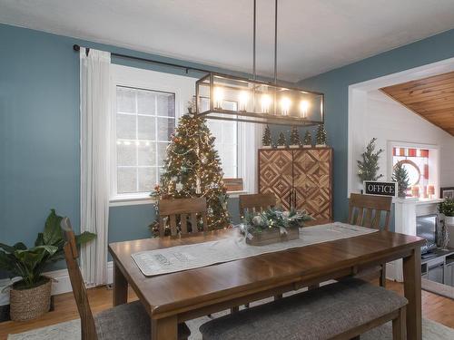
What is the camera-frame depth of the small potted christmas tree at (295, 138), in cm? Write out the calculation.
Edges: (294, 126), (294, 147)
Real size across the line of sight: about 30.8 cm
Apparent size = 147 - 126 = 21 px
Focal length: about 290 px
Distance from the camera = focal length * real size / apparent size = 290 * 30.8 / 21 = 425.3 cm
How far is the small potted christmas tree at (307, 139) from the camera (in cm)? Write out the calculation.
Edges: (308, 130), (306, 147)
Real size across the line of sight: about 24.1 cm
Apparent size = sqrt((308 - 306)^2 + (147 - 130)^2) = 17 px
Distance from the camera = focal length * real size / apparent size = 290 * 24.1 / 17 = 411.1 cm
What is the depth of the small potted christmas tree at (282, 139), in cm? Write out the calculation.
Edges: (281, 132), (281, 147)
Real size across the line of sight: about 22.7 cm
Apparent size = 147 - 132 = 15 px
Distance from the camera = focal length * real size / apparent size = 290 * 22.7 / 15 = 438.9 cm
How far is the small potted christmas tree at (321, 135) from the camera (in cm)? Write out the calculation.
Edges: (321, 124), (321, 146)
Real size across the line of sight: about 30.3 cm
Apparent size = 146 - 124 = 22 px
Distance from the camera = focal length * real size / apparent size = 290 * 30.3 / 22 = 399.4 cm
